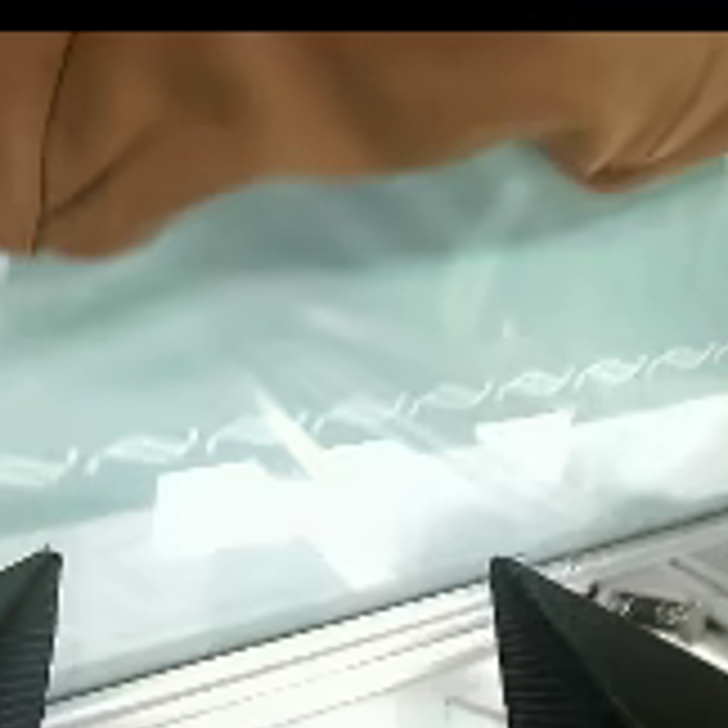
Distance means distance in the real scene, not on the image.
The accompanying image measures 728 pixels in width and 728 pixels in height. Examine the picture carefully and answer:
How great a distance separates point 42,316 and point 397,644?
178 millimetres

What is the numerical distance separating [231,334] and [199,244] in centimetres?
2.8

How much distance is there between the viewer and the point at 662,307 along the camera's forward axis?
1.307 ft

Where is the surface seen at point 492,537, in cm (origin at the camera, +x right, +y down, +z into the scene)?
(4.6, 6.2, 38.7)

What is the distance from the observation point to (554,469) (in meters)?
0.39

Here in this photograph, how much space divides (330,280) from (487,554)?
0.423 ft

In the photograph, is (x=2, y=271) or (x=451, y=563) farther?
(x=451, y=563)

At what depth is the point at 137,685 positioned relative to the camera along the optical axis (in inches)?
12.71

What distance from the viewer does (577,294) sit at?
1.223 feet

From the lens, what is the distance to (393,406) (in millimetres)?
344

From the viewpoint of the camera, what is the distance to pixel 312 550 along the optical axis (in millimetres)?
344

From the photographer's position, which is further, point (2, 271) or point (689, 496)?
point (689, 496)

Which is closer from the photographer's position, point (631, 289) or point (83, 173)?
point (83, 173)

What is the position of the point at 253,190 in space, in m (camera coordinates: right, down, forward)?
(-0.030, -0.047, 0.296)

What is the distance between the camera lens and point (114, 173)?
0.27 m

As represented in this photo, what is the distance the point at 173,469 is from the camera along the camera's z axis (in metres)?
0.31

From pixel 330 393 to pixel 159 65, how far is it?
0.379 ft

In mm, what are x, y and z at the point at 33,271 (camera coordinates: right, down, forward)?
(-83, -23, 267)

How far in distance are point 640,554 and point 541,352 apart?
110 mm

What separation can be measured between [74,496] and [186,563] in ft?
0.15

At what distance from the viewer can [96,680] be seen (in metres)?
0.32
